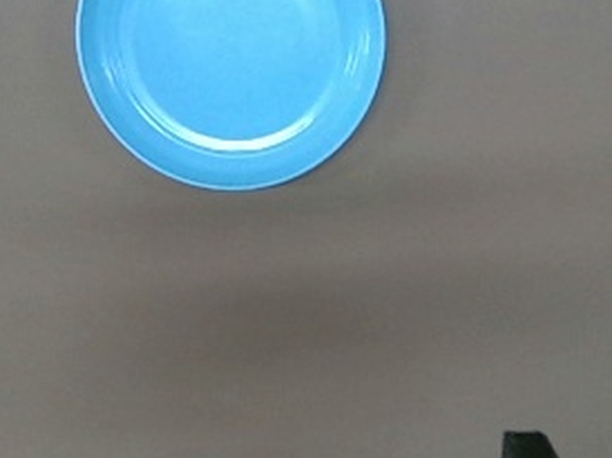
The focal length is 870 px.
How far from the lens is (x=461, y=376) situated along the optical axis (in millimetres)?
625

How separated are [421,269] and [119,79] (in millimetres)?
241

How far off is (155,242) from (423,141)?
0.20 metres

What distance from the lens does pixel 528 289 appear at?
607mm

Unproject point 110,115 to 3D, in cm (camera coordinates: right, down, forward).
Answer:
(-12.7, -7.4, 55.8)

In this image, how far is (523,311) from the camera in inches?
24.06

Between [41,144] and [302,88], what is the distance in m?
0.18

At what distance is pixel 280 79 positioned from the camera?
56.4 cm

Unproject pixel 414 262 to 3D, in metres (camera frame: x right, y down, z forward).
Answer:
(0.074, 0.022, 0.603)

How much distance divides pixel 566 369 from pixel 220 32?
335 mm

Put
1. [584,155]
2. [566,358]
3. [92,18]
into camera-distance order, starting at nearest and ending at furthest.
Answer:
[92,18]
[584,155]
[566,358]

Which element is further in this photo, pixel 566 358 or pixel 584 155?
pixel 566 358

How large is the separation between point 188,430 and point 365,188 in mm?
217

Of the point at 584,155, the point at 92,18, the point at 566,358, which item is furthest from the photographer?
the point at 566,358

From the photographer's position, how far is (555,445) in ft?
2.10

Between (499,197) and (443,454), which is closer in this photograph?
(499,197)

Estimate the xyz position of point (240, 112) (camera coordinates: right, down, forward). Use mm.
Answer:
(-44, -77, 570)

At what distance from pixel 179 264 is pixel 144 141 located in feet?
0.31

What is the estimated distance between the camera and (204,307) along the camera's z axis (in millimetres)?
616

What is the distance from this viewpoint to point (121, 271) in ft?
2.00

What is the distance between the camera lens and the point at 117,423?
64.2 centimetres

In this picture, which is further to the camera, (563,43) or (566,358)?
(566,358)

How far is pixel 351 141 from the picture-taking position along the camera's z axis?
1.906 ft
